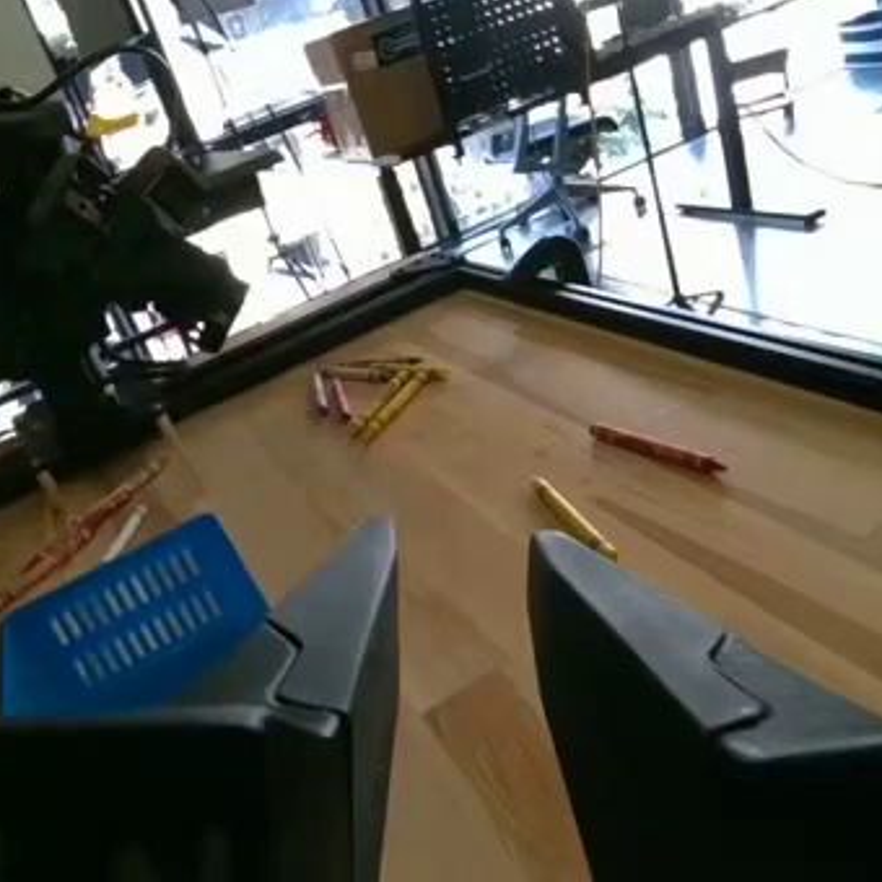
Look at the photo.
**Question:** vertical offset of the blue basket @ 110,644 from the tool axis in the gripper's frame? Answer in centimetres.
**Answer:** 19.9 down

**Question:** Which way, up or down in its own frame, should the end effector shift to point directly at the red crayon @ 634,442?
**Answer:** down

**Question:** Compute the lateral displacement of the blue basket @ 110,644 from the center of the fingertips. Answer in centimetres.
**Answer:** 15.7 left

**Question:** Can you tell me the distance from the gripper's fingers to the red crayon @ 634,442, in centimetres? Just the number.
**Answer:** 38.0

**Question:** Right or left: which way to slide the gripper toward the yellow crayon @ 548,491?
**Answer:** right

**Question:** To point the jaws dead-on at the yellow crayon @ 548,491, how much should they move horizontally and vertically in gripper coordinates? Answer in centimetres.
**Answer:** 6.7 right; 14.0 down

